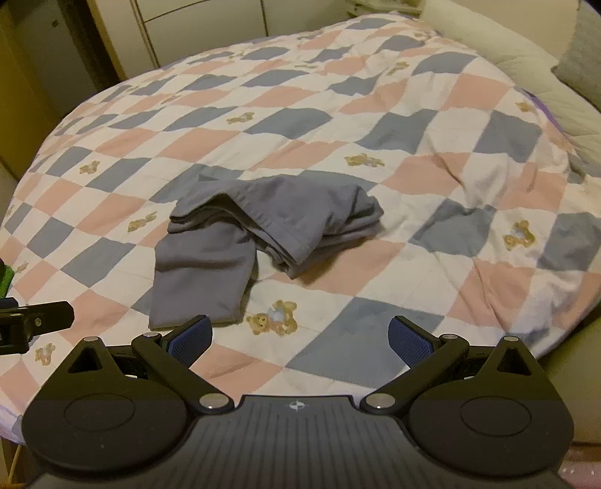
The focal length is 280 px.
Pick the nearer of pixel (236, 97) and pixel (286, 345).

Pixel (286, 345).

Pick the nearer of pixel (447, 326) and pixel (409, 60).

Pixel (447, 326).

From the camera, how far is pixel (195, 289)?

0.399 metres.

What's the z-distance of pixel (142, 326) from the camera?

0.387 metres.

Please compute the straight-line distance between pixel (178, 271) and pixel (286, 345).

0.200 metres.

